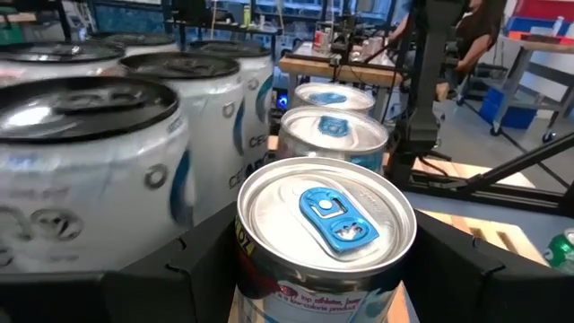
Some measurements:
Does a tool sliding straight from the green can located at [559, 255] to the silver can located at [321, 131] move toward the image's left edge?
yes
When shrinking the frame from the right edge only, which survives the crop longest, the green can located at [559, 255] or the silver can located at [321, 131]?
the silver can
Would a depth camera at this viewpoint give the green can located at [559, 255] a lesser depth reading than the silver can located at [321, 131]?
no
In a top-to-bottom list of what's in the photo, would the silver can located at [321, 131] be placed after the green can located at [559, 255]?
no
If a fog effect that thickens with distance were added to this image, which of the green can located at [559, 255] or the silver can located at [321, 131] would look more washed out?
the green can
